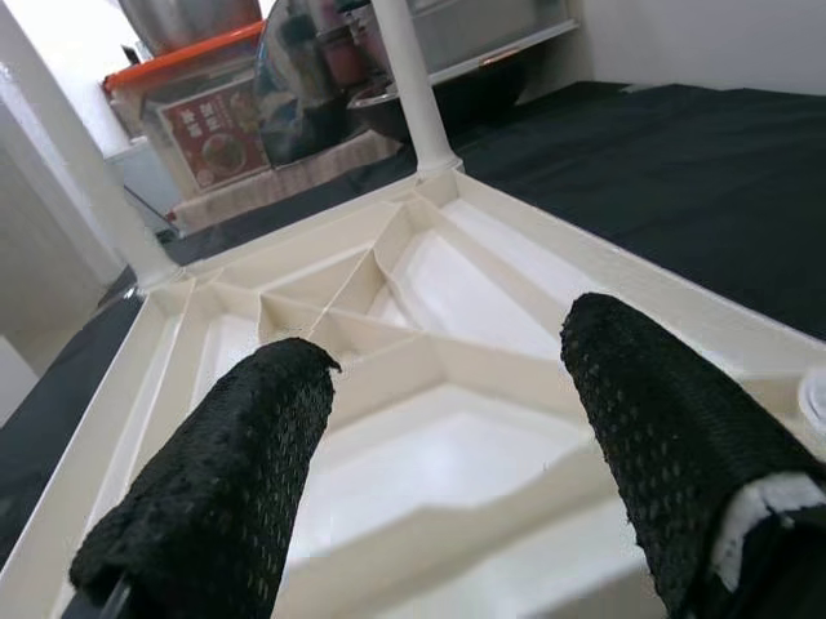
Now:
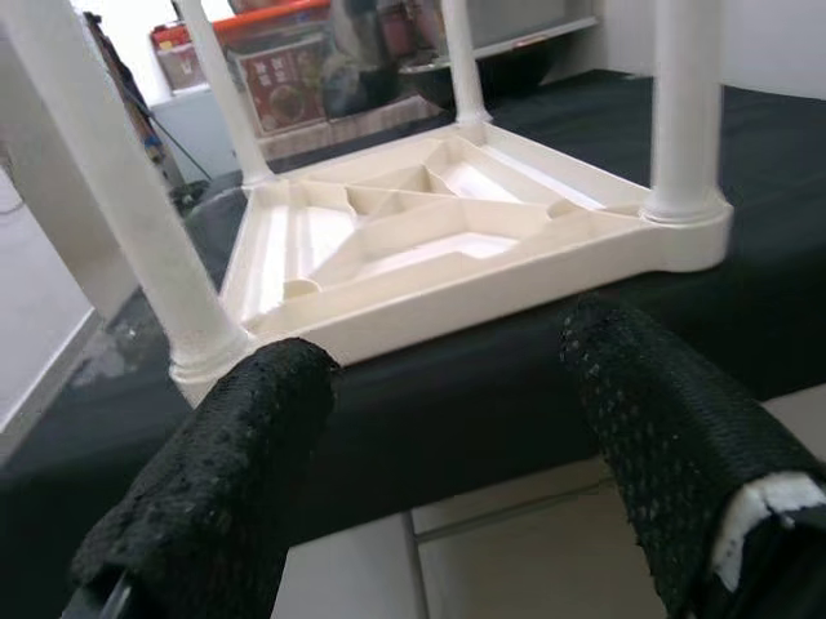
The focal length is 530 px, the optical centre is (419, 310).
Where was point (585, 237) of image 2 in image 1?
hidden
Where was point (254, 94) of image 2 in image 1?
[184, 148]
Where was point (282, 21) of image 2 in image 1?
[206, 60]
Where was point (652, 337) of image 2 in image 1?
on the gripper
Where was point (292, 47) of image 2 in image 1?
[222, 88]
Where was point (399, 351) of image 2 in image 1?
out of view
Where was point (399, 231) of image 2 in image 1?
hidden
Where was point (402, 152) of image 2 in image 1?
[347, 223]
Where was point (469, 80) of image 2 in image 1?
[426, 118]
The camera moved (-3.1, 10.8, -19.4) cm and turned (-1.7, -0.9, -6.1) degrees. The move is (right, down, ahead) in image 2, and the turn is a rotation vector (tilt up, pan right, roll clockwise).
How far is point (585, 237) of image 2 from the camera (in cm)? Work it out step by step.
Same point in image 1: hidden, so can't triangulate
Estimated depth ≈ 37.4 cm
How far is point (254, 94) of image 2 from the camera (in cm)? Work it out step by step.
Same point in image 1: (184, 148)
Lens distortion: small
Without the rotation = (184, 148) rotated by (1.7, 0.9, 6.1) degrees = (211, 108)
Shift in x = 211 - 254 = -43 px
Pixels from centre = 211 - 419 = -208 px
Depth = (focal length · move right - pixels from centre · move ahead) / shift = (530 · (-3.1) - (-208) · (-19.4)) / (-43) = (-1643 - 4035.2) / (-43) = -5678.2 / (-43) = 132.1 cm
